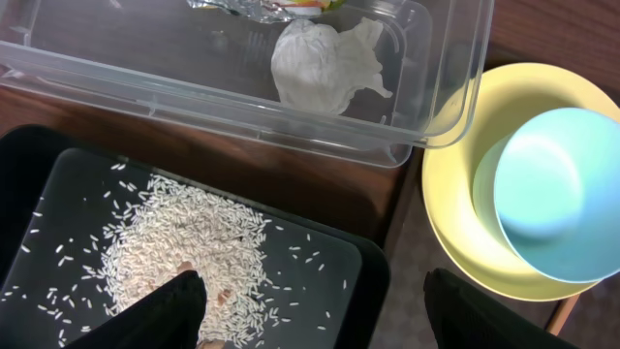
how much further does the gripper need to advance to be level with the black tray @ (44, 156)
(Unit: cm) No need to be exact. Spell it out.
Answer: fourteen centimetres
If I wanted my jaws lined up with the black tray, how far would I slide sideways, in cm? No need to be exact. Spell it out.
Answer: left twenty centimetres
